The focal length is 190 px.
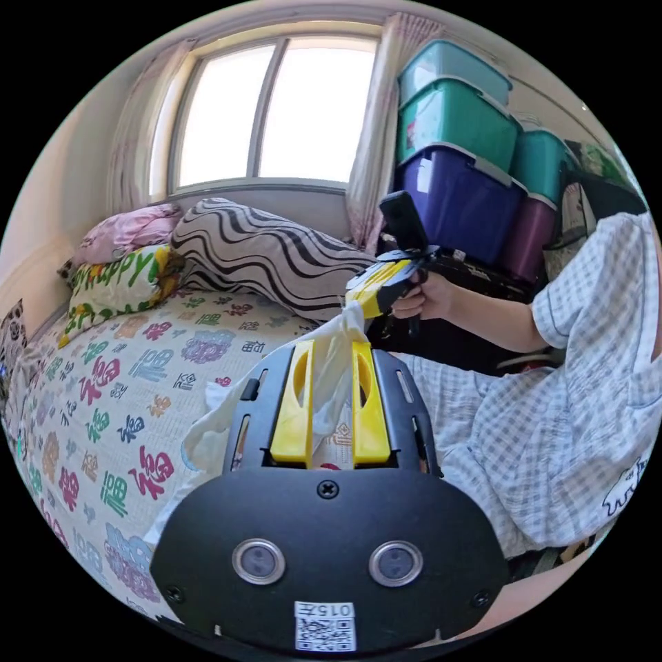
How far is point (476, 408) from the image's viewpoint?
1.378ft

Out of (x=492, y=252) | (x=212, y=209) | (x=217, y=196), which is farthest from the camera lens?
(x=217, y=196)

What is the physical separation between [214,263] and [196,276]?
14.25 inches

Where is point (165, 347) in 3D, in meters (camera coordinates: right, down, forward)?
(-0.712, 0.043, 0.633)

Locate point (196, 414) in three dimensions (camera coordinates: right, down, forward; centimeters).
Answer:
(-40.4, 22.4, 45.6)

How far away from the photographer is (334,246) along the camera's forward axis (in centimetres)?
85.3

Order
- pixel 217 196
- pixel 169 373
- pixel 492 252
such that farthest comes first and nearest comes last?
1. pixel 217 196
2. pixel 492 252
3. pixel 169 373

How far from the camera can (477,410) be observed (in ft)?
1.364

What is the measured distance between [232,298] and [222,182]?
3.620ft

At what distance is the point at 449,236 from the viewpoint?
640 millimetres

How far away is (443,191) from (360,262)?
0.474m

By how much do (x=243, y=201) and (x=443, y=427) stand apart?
1.665 metres

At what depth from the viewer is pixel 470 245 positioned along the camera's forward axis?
0.647m

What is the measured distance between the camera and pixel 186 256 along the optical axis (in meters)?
0.844

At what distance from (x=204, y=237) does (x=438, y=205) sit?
3.583ft

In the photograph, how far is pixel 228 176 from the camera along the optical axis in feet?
3.834

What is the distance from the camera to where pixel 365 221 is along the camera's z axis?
105.0 cm

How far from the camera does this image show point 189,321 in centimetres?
80.4

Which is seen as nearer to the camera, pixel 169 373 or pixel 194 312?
pixel 169 373

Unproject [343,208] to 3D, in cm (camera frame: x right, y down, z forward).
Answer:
(6.5, -88.6, 115.4)

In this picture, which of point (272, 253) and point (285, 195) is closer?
point (272, 253)

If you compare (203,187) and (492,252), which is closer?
(492,252)

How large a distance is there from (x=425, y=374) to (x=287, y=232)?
843 mm
